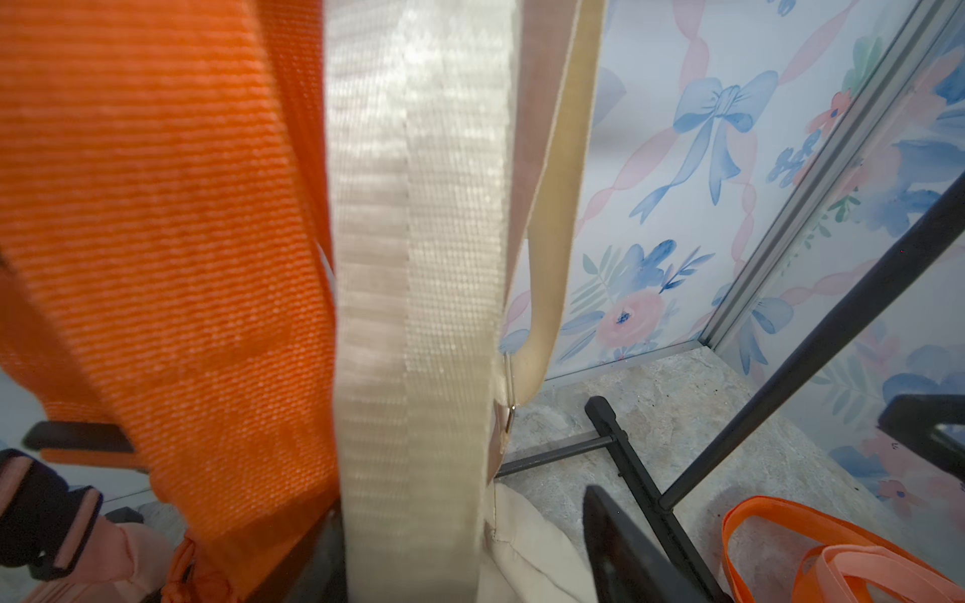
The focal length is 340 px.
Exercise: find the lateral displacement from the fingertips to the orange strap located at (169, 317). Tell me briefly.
I'd say 5.2 cm to the left.
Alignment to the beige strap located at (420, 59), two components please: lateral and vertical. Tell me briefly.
Move the gripper 0.8 cm to the left and 9.6 cm up.
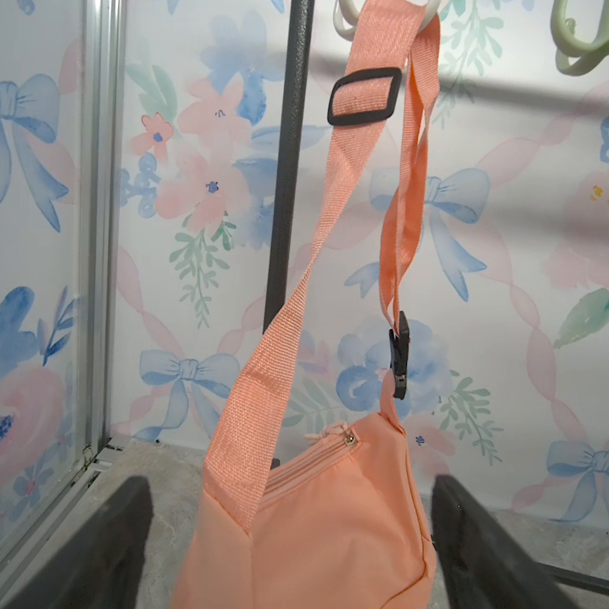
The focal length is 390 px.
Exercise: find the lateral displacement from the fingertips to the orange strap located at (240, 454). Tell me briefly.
I'd say 2.6 cm to the left.
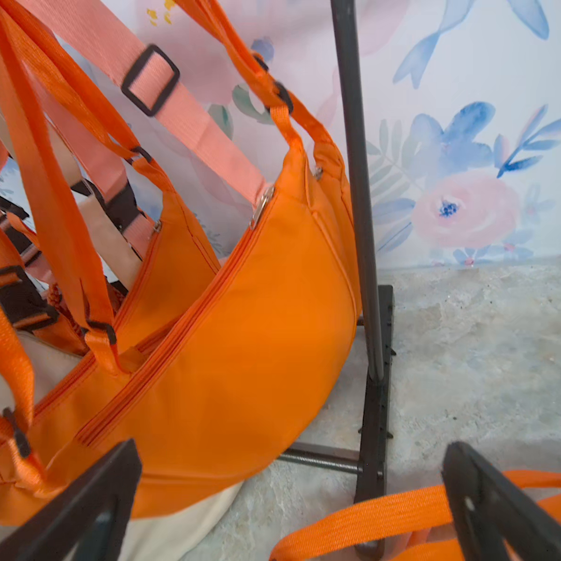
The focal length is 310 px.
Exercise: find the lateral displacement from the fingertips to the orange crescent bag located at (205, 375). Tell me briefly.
I'd say 6.7 cm to the left.
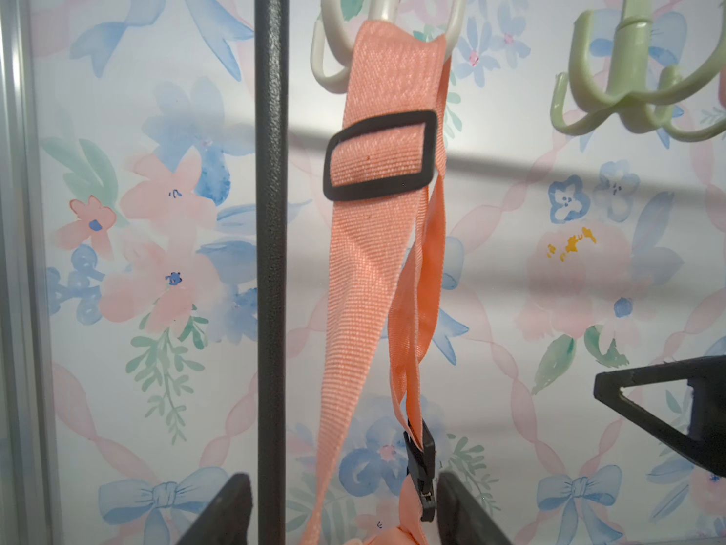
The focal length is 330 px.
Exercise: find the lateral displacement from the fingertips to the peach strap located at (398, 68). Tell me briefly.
I'd say 2.0 cm to the right.
